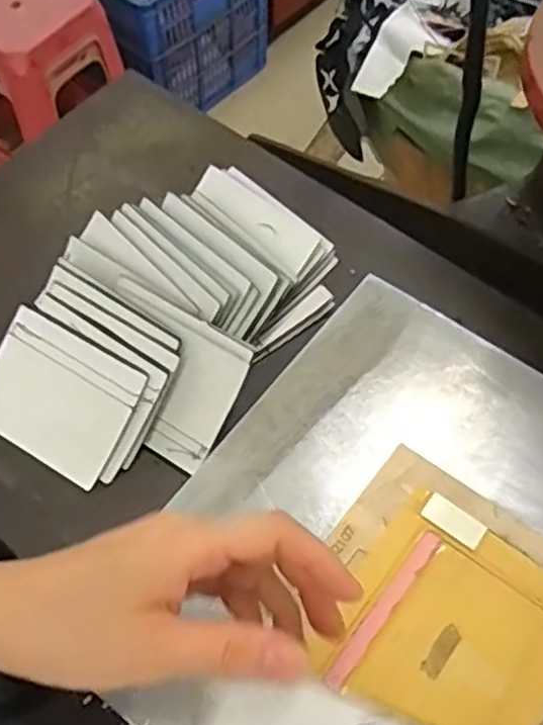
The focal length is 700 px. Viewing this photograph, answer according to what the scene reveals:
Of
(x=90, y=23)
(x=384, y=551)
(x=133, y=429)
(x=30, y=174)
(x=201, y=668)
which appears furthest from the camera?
(x=90, y=23)

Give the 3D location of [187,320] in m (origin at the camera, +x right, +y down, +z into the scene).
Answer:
(-0.054, -0.026, 0.456)

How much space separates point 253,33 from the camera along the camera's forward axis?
211.1 cm

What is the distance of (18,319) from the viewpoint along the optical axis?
0.48 meters

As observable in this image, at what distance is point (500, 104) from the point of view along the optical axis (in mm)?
949

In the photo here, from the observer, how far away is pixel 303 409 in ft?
1.47

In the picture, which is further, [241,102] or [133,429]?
[241,102]

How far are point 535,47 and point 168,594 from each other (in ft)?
1.39

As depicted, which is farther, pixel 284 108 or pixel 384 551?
pixel 284 108

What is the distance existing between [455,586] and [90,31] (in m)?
1.58

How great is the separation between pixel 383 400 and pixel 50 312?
9.08 inches

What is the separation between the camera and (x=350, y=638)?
1.137ft

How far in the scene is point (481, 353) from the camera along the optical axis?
471 mm

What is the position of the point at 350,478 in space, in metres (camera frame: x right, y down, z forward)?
(0.048, 0.072, 0.421)

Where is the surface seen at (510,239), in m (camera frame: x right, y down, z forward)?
(0.215, -0.108, 0.637)

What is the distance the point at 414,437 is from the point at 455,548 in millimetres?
86

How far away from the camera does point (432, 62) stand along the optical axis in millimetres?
995

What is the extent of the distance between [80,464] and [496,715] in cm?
28.0

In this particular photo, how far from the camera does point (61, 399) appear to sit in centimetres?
45.8

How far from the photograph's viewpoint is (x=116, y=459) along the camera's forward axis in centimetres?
44.7

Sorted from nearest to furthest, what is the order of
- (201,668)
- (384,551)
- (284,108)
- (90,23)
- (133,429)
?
(201,668) → (384,551) → (133,429) → (90,23) → (284,108)

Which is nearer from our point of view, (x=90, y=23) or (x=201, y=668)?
(x=201, y=668)

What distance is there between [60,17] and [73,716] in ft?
5.36
